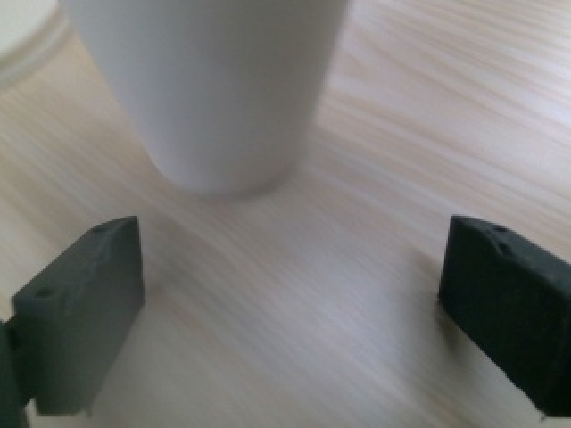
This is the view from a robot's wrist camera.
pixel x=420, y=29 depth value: 17.8 centimeters.
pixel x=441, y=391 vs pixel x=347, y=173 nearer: Pixel x=441, y=391.
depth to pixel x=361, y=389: 10.3 centimeters.
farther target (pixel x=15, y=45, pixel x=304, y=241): Pixel x=15, y=45.
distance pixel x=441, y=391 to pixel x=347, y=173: 7.2 centimeters.
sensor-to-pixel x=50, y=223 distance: 11.5 centimeters.
